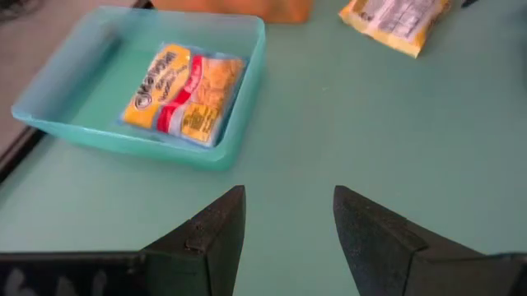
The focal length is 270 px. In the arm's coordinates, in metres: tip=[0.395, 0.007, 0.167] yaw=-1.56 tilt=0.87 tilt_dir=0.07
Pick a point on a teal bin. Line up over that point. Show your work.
Teal bin: pixel (72, 103)
Where the gripper would land: (291, 258)
Error right in the picture ≈ -0.285 m
Error up in the picture ≈ 0.197 m
Picture right, in the arm's axes = (cos(yaw), sin(yaw)) = (cos(-1.56), sin(-1.56)) = (0.011, -1.000)
Picture up, in the arm's axes = (-sin(yaw), cos(yaw)) = (1.000, 0.011)
Move = error right · picture right + error up · picture up = -0.285 · (0.011, -1.000) + 0.197 · (1.000, 0.011) = (0.194, 0.287) m
Goal = tip + move = (0.395, 0.007) + (0.194, 0.287) = (0.589, 0.294) m
Length of the move = √(0.194² + 0.287²) = 0.346 m
Lined up to begin with (within 0.02 m)? 0.346 ≥ 0.02, so no
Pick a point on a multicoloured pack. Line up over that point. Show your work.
Multicoloured pack: pixel (184, 98)
Where the gripper would land: (291, 258)
Error right in the picture ≈ -0.113 m
Error up in the picture ≈ 0.166 m
Picture right, in the arm's axes = (cos(yaw), sin(yaw)) = (cos(-1.56), sin(-1.56)) = (0.011, -1.000)
Picture up, in the arm's axes = (-sin(yaw), cos(yaw)) = (1.000, 0.011)
Move = error right · picture right + error up · picture up = -0.113 · (0.011, -1.000) + 0.166 · (1.000, 0.011) = (0.165, 0.115) m
Goal = tip + move = (0.395, 0.007) + (0.165, 0.115) = (0.560, 0.122) m
Length of the move = √(0.165² + 0.115²) = 0.201 m
Lined up to begin with (within 0.02 m)? 0.201 ≥ 0.02, so no
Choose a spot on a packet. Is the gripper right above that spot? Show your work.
Packet: pixel (396, 21)
Where the gripper would land: (291, 258)
Error right in the picture ≈ 0.157 m
Error up in the picture ≈ 0.290 m
Picture right, in the arm's axes = (cos(yaw), sin(yaw)) = (cos(-1.56), sin(-1.56)) = (0.011, -1.000)
Picture up, in the arm's axes = (-sin(yaw), cos(yaw)) = (1.000, 0.011)
Move = error right · picture right + error up · picture up = 0.157 · (0.011, -1.000) + 0.290 · (1.000, 0.011) = (0.292, -0.154) m
Goal = tip + move = (0.395, 0.007) + (0.292, -0.154) = (0.687, -0.147) m
Length of the move = √(0.292² + (-0.154)²) = 0.330 m
Lined up (within 0.02 m)? 0.330 ≥ 0.02, so no
